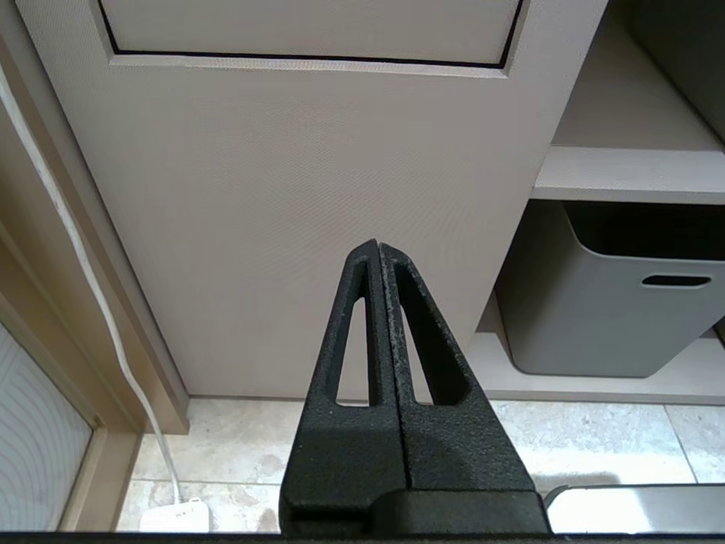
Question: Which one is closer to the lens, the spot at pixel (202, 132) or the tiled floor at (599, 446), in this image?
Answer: The spot at pixel (202, 132)

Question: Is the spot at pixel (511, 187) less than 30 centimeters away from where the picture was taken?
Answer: Nope

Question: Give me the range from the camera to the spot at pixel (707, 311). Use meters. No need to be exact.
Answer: 0.71 meters

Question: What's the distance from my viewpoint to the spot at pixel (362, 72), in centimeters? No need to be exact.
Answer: 39 centimeters

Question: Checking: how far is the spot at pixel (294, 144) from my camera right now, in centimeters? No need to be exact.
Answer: 44 centimeters

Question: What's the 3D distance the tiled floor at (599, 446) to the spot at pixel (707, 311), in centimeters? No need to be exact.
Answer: 30 centimeters

